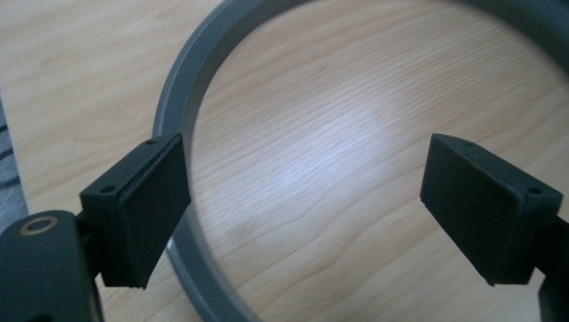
Q: Along the viewing direction, how far away is the surface at (152, 128) in m?
A: 0.174 m.
Q: What distance separates the surface at (152, 128) from the surface at (307, 225) in m?
A: 0.103 m.
Q: I wonder if the surface at (307, 225) is further away from the camera than the surface at (410, 60). (Y/N)
A: N.
Q: Need depth of the surface at (375, 240) from the camera. In m, please.
A: 0.151 m.
